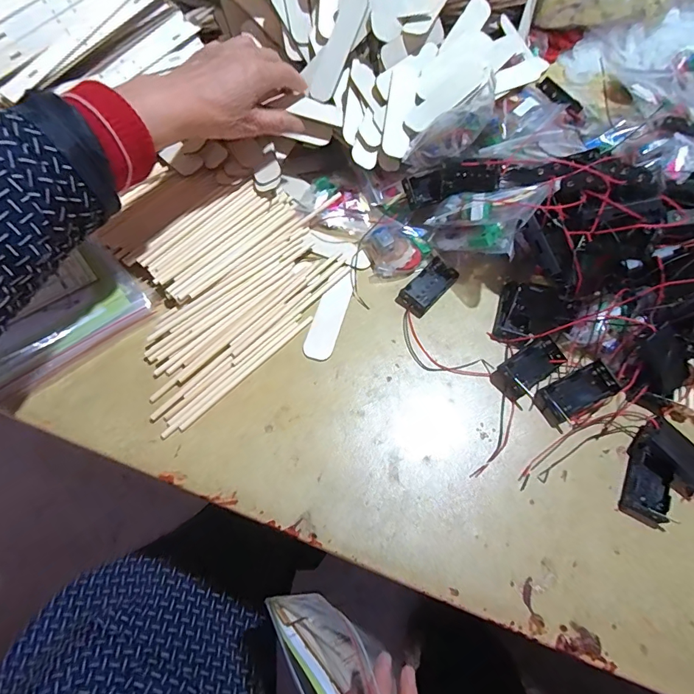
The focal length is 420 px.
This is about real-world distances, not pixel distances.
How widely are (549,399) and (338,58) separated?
0.399 m

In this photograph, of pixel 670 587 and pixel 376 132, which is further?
pixel 376 132

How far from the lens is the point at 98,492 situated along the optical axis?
1.024m

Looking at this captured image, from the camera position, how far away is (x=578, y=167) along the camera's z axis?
377mm

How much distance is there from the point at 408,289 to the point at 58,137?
0.985 ft

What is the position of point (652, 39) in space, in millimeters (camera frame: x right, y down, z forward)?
(434, -437, 594)

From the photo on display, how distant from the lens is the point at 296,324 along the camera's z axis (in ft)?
1.297

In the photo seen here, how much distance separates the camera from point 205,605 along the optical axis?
0.450 metres

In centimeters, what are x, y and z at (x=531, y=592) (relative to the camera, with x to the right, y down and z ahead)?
(13.6, 18.2, 31.0)

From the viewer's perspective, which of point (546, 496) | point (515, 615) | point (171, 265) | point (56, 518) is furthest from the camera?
point (56, 518)

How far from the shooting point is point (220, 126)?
362 mm

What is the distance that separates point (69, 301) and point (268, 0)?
0.358m

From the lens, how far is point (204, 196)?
425 millimetres

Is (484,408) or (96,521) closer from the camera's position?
(484,408)

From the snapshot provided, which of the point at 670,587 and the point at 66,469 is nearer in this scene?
the point at 670,587

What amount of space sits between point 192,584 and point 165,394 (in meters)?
0.239

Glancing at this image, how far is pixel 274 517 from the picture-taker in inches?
12.70

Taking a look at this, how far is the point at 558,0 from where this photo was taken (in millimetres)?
570

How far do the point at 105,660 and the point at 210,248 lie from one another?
390mm

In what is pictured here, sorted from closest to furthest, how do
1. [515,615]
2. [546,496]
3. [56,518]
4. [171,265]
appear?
[515,615] < [546,496] < [171,265] < [56,518]

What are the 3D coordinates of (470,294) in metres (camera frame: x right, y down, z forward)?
(0.126, -0.053, 0.424)

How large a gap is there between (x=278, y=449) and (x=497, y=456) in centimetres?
18.5

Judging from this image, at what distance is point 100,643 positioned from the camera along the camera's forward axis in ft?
1.273
